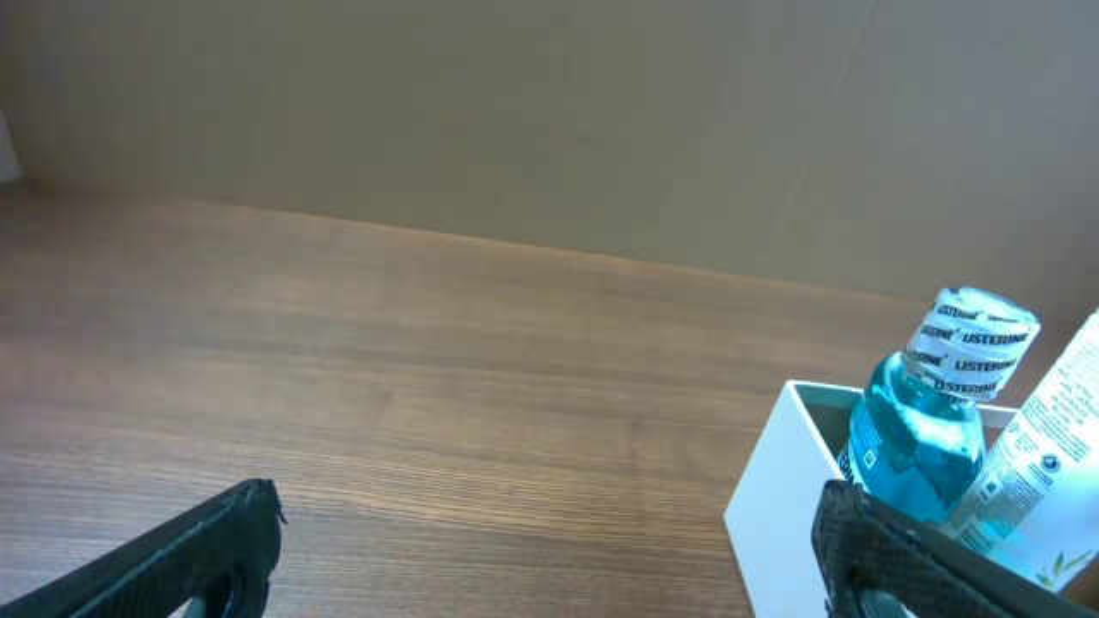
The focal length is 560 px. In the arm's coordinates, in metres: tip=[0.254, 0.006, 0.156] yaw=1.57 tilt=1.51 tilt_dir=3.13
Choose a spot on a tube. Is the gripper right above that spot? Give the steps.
Tube: pixel (1048, 436)
Spot straight below the gripper: below the picture
Offset right in the picture ≈ 0.223 m
Offset up in the picture ≈ 0.111 m
Picture right, in the arm's axes = (cos(yaw), sin(yaw)) = (cos(1.57), sin(1.57)) = (0.001, 1.000)
Picture up, in the arm's axes = (-sin(yaw), cos(yaw)) = (-1.000, 0.001)
Move = offset right × picture right + offset up × picture up = 0.223 × (0.001, 1.000) + 0.111 × (-1.000, 0.001) = (-0.111, 0.223) m
Target = tip + move = (0.254, 0.006) + (-0.111, 0.223) = (0.143, 0.229) m
Length of the move = √((-0.111)² + 0.223²) = 0.249 m
Lined up (within 0.02 m)? 0.249 ≥ 0.02, so no
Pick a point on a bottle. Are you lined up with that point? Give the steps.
Bottle: pixel (936, 421)
Spot straight below the gripper: below the picture
Offset right in the picture ≈ 0.149 m
Offset up in the picture ≈ 0.089 m
Picture right, in the arm's axes = (cos(yaw), sin(yaw)) = (cos(1.57), sin(1.57)) = (0.001, 1.000)
Picture up, in the arm's axes = (-sin(yaw), cos(yaw)) = (-1.000, 0.001)
Move = offset right × picture right + offset up × picture up = 0.149 × (0.001, 1.000) + 0.089 × (-1.000, 0.001) = (-0.089, 0.149) m
Target = tip + move = (0.254, 0.006) + (-0.089, 0.149) = (0.165, 0.155) m
Length of the move = √((-0.089)² + 0.149²) = 0.174 m
Lined up (within 0.02 m)? 0.174 ≥ 0.02, so no
